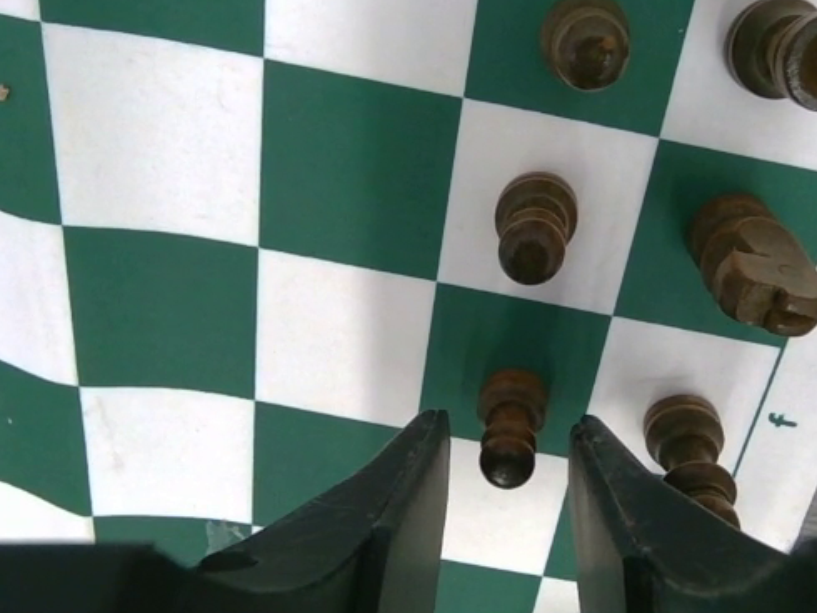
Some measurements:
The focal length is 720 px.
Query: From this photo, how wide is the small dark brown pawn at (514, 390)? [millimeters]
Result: 11
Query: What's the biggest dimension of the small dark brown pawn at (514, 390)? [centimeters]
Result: 2.5
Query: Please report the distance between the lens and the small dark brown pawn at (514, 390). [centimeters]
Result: 15.0
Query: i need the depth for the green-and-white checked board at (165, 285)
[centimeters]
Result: 15.0
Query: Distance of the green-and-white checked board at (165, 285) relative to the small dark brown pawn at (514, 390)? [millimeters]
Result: 76
